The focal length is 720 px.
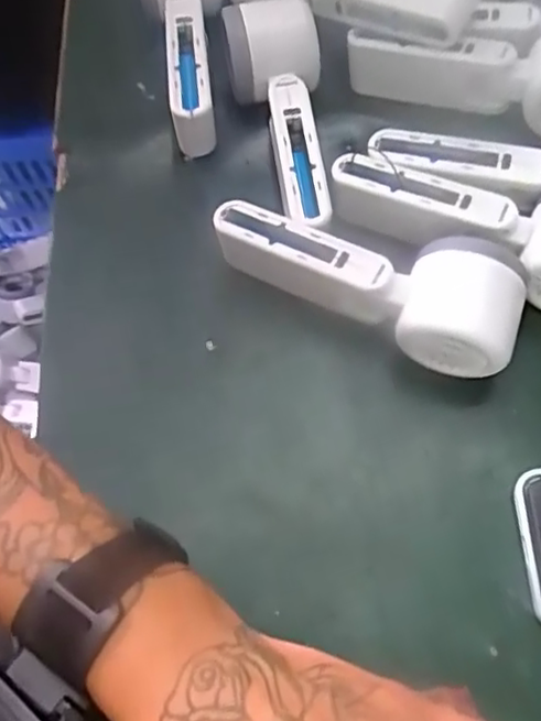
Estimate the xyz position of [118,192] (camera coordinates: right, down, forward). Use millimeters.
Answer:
(-95, -106, 449)

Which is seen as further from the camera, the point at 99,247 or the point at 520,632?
the point at 99,247

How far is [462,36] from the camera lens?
401 millimetres

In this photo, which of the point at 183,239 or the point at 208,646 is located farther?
the point at 183,239

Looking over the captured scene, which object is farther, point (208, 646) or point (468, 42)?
point (468, 42)

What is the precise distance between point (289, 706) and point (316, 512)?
0.12 m

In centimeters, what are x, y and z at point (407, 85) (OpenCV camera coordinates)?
(8.4, -17.0, 43.1)

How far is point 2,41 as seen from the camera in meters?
0.70

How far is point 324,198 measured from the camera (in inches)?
15.16

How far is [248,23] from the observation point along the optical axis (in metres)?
0.42

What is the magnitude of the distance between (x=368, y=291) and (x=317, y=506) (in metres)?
0.11

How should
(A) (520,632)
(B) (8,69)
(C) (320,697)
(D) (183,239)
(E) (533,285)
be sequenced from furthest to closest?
1. (B) (8,69)
2. (D) (183,239)
3. (E) (533,285)
4. (A) (520,632)
5. (C) (320,697)

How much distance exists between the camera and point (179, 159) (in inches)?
17.38

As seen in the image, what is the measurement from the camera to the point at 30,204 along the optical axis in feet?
3.07

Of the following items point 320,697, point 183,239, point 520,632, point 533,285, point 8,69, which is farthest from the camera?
point 8,69

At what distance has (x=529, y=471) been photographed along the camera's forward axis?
0.35 metres

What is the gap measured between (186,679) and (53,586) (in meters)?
0.06

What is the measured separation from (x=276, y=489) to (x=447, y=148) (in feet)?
0.68

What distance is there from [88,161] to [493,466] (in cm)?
30.4

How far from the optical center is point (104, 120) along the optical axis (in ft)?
1.51

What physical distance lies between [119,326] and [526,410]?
22.8cm

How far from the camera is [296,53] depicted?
0.44 m

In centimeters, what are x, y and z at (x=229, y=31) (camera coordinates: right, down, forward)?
(-2.4, -19.5, 41.4)
